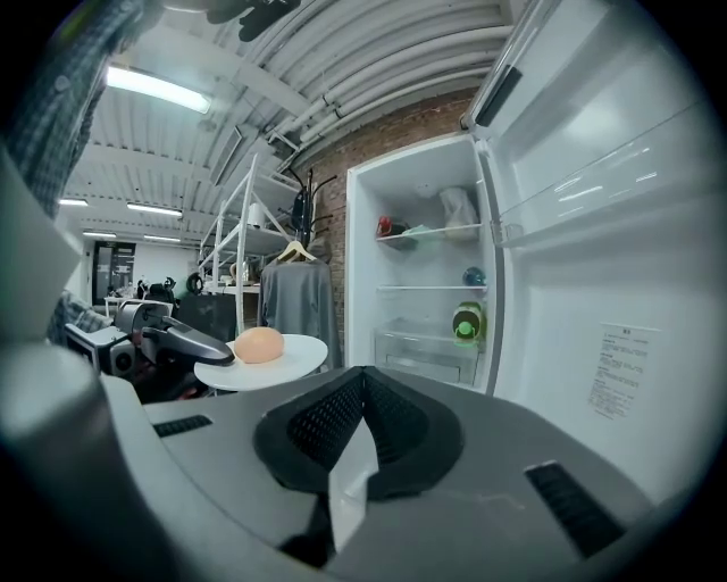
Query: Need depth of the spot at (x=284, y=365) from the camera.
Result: About 16.8 cm from the camera.
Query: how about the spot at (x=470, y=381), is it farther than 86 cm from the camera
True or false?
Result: False.
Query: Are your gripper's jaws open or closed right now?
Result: My gripper's jaws look closed, with their tips meeting.
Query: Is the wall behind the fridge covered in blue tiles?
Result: No, the wall behind the fridge is brick, not blue tiles.
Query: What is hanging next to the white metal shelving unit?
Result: A grey long-sleeved garment is hanging on a hanger next to the shelving unit.
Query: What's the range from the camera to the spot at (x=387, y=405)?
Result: The camera is 8.0 cm from the spot at (x=387, y=405).
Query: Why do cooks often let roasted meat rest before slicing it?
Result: Resting helps the meat hold on to its juices, so less runs out when it is cut.
